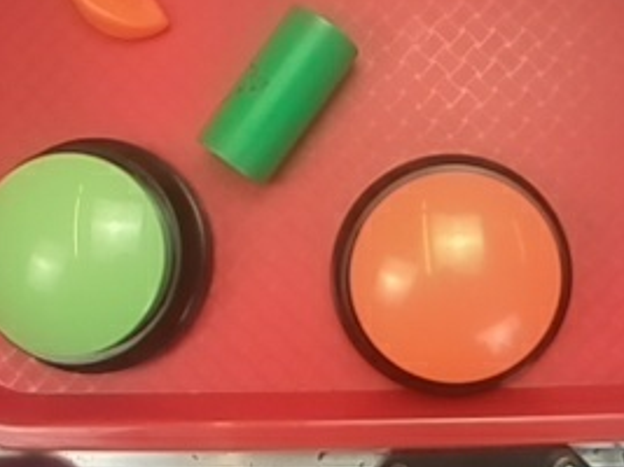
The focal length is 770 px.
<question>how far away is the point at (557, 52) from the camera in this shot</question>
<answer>30.6 centimetres</answer>
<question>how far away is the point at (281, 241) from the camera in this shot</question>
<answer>31.3 centimetres</answer>
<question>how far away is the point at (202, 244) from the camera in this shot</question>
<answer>30.6 centimetres</answer>
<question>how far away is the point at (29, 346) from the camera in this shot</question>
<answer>28.6 centimetres</answer>
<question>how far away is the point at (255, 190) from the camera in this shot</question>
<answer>31.5 centimetres</answer>
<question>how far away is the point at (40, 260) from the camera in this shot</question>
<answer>28.0 centimetres</answer>
